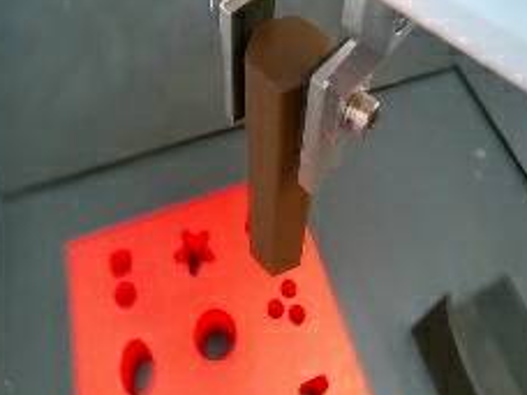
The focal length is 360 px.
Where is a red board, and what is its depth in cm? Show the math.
Position in the image: (160, 301)
Opposite edges: (74, 356), (348, 338)
Size in pixels = √((348 - 74)² + (356 - 338)²) = 275 px
Real size ≈ 23.8 cm
Distance = focal length × real size / size in pixels = 360 × 23.8 / 275 = 31.2 cm
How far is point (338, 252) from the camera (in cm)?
41.4
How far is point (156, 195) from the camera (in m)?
0.43
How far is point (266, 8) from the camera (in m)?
0.13
